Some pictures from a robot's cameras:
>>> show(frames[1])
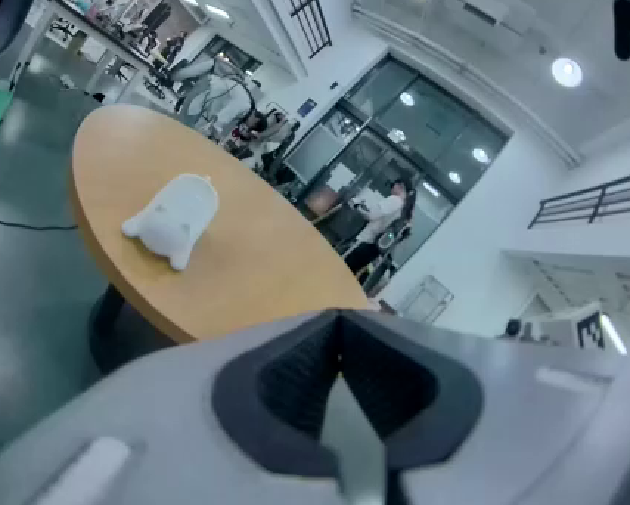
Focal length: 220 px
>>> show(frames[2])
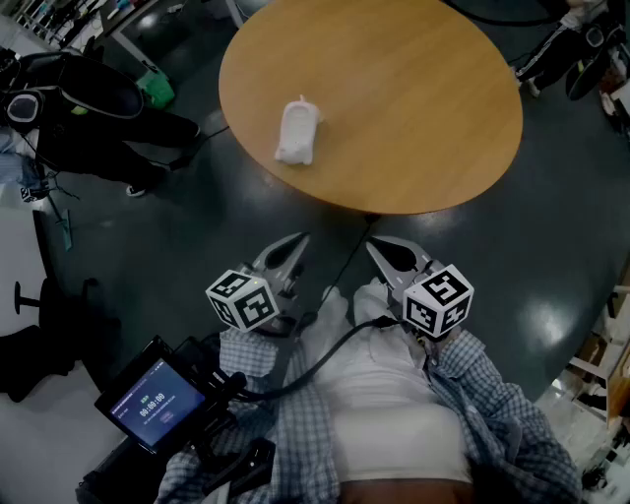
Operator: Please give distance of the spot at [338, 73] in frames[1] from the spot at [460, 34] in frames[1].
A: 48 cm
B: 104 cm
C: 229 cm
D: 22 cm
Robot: C
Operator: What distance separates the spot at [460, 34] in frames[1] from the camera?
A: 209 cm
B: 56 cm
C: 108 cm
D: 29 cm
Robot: A
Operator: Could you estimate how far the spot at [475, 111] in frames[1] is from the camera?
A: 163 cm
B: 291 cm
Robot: B
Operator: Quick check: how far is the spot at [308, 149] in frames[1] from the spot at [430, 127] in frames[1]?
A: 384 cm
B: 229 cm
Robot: B
